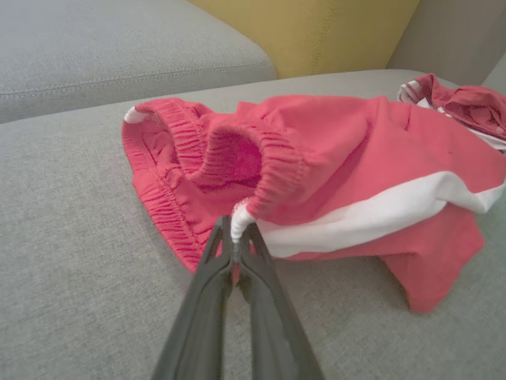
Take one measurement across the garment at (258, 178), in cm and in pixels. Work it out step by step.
Physical span ≈ 22.3 cm
Edge pixels: (126, 155), (474, 217)
Span in the image = √((474 - 126)² + (217 - 155)²) = 353 px
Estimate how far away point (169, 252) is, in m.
0.15
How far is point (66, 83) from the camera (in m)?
0.36
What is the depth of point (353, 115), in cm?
16.7
